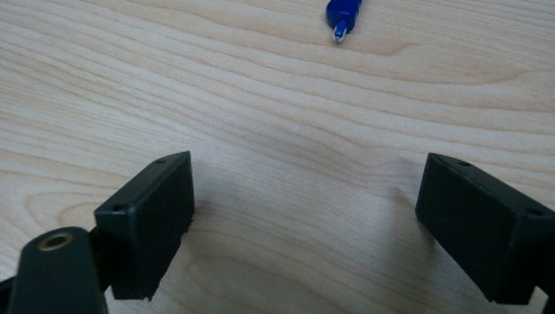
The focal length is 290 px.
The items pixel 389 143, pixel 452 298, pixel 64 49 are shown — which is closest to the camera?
pixel 452 298

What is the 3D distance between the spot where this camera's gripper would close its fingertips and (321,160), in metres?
0.010

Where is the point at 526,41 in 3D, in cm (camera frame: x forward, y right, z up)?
(14.2, 12.5, 5.8)

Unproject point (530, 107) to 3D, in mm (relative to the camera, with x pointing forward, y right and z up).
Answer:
(125, 112, 22)

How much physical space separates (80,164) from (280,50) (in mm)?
101

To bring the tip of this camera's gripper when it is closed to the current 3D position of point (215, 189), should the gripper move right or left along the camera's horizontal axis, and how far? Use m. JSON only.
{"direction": "left", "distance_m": 0.032}

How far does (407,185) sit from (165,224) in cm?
8.7

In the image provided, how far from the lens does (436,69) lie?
0.134 metres

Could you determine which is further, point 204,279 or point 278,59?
point 278,59

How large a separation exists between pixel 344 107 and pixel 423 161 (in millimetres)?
39

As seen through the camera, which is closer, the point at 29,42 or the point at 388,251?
the point at 388,251

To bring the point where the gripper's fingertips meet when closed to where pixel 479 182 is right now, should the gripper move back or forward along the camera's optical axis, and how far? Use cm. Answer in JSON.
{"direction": "back", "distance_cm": 4.3}

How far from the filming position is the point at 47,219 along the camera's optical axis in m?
0.104

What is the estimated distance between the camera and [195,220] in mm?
104

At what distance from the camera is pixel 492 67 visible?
13.5cm

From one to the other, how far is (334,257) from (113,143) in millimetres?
98

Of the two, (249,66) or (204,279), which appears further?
(249,66)

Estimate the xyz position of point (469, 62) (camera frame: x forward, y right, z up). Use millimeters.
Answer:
(136, 93, 46)

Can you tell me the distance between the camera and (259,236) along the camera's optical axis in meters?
0.102

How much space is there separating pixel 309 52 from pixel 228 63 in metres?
0.040

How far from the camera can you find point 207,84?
13.0 centimetres

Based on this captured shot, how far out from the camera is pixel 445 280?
95mm

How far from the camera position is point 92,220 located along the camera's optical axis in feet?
0.341

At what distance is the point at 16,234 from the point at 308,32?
150 mm

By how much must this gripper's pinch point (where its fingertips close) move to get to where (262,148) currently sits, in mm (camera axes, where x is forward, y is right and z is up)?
(3, -15, 10)

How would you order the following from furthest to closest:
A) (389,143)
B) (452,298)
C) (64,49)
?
(64,49), (389,143), (452,298)

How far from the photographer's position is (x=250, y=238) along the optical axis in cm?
10.1
